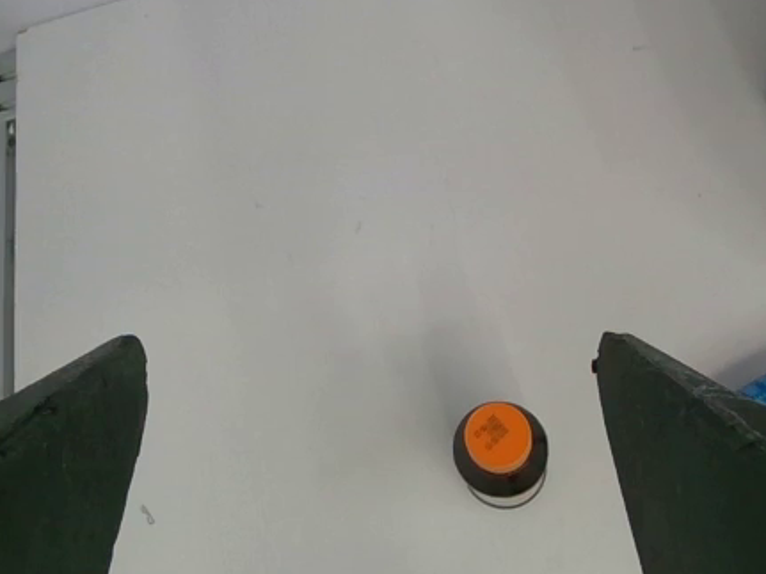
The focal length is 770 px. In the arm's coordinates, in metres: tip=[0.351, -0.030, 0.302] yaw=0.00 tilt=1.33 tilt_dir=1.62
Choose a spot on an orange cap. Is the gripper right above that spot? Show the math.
Orange cap: pixel (500, 434)
Where the gripper would land: (480, 524)
Gap right in the image ~ 0.016 m
Gap up in the image ~ 0.026 m
Image right, in the arm's axes = (cos(yaw), sin(yaw)) = (cos(0.00), sin(0.00)) = (1.000, 0.000)
Image up, in the arm's axes = (-sin(yaw), cos(yaw)) = (0.000, 1.000)
Move = gap right * image right + gap up * image up = 0.016 * (1.000, 0.000) + 0.026 * (0.000, 1.000) = (0.016, 0.026) m
New position = tip + move = (0.351, -0.030) + (0.016, 0.026) = (0.367, -0.004) m
Distance to move = sqrt(0.016**2 + 0.026**2) = 0.031 m
Lined up (within 0.02 m)? 0.031 >= 0.02, so no
